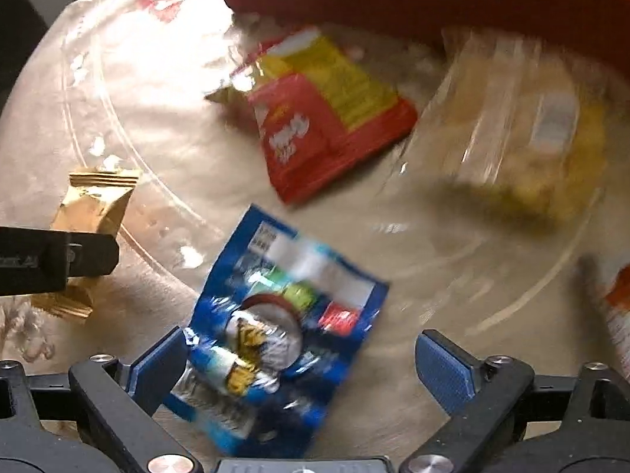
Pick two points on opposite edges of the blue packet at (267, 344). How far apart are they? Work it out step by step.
Actual size ≈ 6.2 cm
Opposite edges: (195, 306), (341, 383)
Apparent size = √((341 - 195)² + (383 - 306)²) = 165 px
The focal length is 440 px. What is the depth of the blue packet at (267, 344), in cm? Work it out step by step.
Distance from the camera = focal length · actual size / apparent size = 440 · 6.2 / 165 = 16.5 cm
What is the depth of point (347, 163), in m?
0.186
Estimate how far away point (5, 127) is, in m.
0.269
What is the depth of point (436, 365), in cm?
10.9
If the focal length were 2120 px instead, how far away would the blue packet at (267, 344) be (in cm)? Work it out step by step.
Distance from the camera = focal length · actual size / apparent size = 2120 · 6.2 / 165 = 79.7 cm
